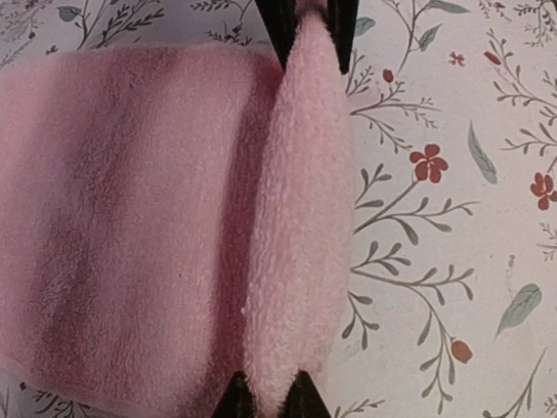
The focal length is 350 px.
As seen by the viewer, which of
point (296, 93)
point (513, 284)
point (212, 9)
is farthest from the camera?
point (212, 9)

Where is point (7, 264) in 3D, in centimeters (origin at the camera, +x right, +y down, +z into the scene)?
(-11.1, 2.3, 11.2)

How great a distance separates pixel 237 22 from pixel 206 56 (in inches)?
1.71

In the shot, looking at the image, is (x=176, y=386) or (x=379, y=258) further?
(x=379, y=258)

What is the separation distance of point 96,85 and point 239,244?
10.2 centimetres

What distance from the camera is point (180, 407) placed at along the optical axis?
0.104 meters

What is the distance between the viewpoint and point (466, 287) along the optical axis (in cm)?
12.2

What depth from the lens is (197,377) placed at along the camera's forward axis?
0.107m

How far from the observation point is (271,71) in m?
0.141

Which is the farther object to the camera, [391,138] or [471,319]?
[391,138]

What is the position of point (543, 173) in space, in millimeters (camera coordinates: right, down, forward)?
(128, -17, 136)

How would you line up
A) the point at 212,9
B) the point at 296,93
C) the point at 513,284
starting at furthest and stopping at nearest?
the point at 212,9
the point at 513,284
the point at 296,93

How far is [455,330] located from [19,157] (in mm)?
206

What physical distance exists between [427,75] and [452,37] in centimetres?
3.9

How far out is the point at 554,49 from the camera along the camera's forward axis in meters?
0.162

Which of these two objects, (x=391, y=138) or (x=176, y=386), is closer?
(x=176, y=386)

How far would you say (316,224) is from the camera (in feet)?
0.310

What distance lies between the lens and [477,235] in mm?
128

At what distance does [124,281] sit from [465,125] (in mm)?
159

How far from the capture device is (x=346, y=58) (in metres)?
0.107

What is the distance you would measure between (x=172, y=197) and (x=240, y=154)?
0.098 feet

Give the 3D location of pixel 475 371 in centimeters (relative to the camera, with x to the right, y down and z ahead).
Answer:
(7.7, 6.3, 11.1)

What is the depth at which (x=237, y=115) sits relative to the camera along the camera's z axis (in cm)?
13.4
